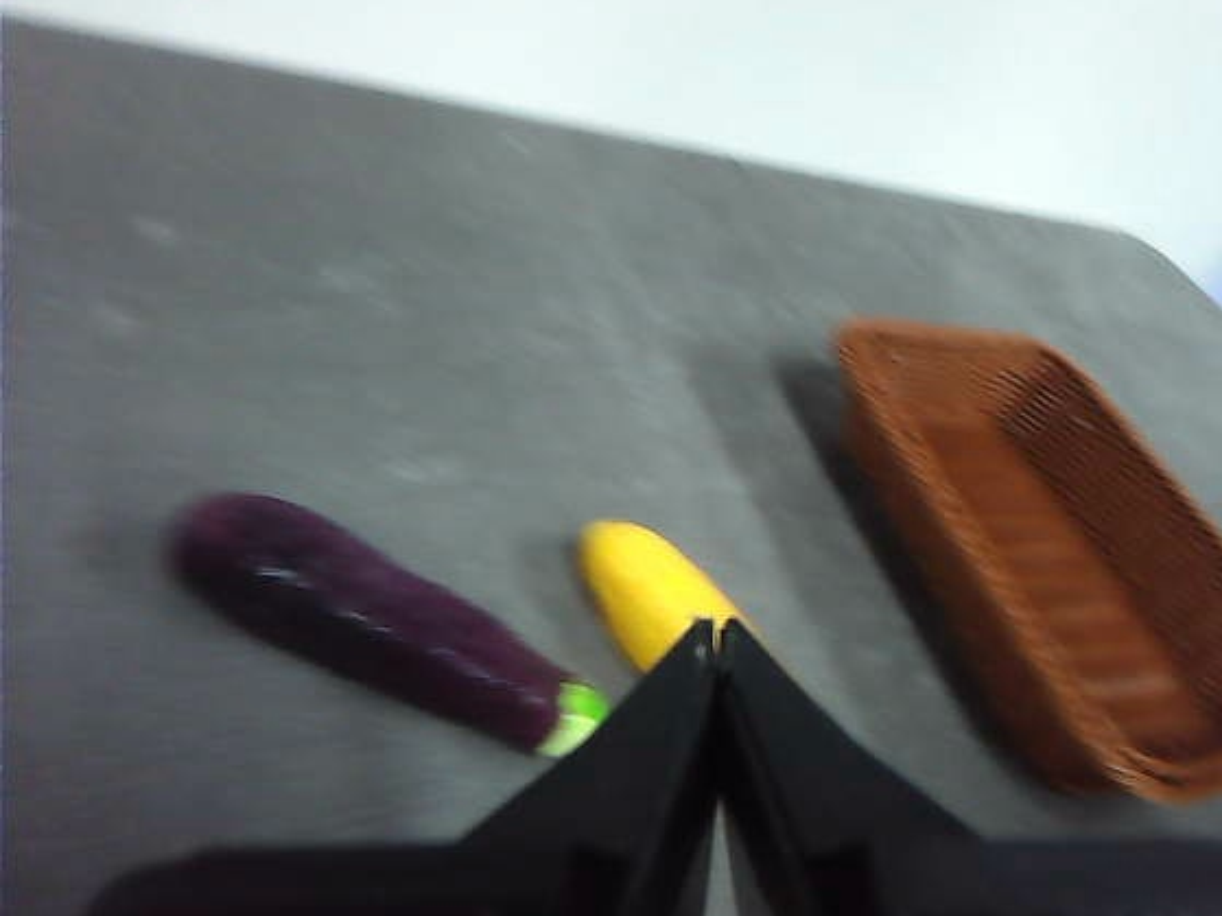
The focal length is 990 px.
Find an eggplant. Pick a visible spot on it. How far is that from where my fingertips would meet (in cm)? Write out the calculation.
Where the fingertips would meet: pixel (715, 652), depth ≈ 13.3 cm
Eggplant: pixel (269, 560), depth ≈ 32.9 cm
Forward = object depth - fingertip depth = 32.9 - 13.3 = 19.6 cm
Right of the fingertips ≈ -14.7 cm
Down from the fingertips ≈ 0.9 cm
Distance = √(forward² + right² + down²) = √(19.6² + (-14.7)² + 0.9²) = 24.5 cm
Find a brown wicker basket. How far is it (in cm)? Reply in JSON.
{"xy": [1144, 667], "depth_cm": 53.6}
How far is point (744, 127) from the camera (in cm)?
80.4
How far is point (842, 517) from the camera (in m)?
0.528
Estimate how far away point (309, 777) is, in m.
0.318
